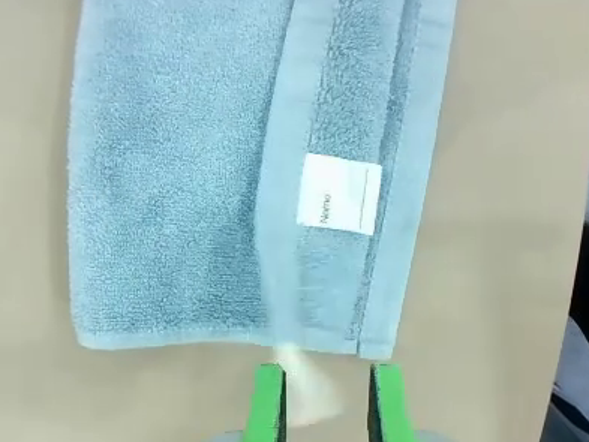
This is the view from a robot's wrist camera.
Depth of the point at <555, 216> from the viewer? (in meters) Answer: roughly 0.263 m
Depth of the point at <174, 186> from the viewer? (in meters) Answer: roughly 0.223 m
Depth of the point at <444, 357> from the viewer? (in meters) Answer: roughly 0.267 m
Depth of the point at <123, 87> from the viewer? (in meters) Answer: roughly 0.211 m
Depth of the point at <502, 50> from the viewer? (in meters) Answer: roughly 0.244 m
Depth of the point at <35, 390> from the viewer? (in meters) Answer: roughly 0.239 m
